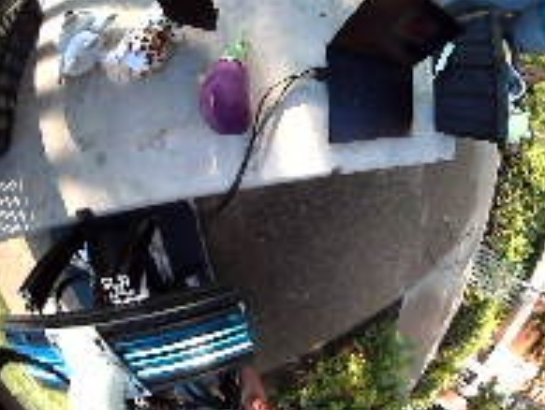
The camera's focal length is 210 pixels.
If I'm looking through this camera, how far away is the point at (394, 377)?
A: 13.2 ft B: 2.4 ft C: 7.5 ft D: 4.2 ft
D
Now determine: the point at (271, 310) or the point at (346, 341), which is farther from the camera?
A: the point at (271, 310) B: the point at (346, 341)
B
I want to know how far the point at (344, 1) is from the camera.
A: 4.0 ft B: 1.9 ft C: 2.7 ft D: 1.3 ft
D
